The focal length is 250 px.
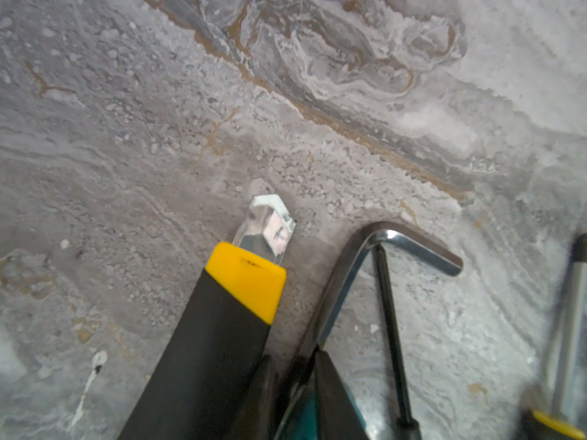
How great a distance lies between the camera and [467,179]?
0.108 meters

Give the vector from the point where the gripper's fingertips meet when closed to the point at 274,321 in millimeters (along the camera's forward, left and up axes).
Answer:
(6, 7, 15)

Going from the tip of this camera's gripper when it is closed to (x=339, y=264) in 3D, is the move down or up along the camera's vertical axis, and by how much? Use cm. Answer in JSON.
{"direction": "up", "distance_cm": 3.7}

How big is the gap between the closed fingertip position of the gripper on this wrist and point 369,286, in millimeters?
43

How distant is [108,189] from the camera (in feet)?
0.317

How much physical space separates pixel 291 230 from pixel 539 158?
11.6 cm

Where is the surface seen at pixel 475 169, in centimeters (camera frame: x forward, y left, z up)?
(10.8, -8.0, 2.0)

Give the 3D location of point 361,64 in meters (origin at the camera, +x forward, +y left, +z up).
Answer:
(0.107, -0.029, 0.062)

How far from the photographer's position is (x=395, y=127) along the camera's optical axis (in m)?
0.106

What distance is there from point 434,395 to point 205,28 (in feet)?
0.561

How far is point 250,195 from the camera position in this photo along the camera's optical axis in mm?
100

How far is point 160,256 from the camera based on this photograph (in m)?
0.097

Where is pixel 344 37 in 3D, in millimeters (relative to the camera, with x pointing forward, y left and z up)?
(107, -22, 72)

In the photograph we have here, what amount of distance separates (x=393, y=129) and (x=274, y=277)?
77 mm

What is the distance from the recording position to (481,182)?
0.108 meters

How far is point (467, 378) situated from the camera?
10.3cm

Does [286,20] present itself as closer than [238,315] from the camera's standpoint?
No

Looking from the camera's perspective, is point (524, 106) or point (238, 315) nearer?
point (238, 315)

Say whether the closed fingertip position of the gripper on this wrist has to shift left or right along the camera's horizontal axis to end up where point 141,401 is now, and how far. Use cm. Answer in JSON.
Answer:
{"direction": "left", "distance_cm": 5.2}

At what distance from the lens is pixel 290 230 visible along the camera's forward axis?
0.099 meters

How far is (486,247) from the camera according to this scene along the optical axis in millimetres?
107

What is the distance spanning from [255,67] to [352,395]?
0.434ft

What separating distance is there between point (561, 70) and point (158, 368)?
0.204 m

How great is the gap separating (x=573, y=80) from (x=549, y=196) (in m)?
0.051
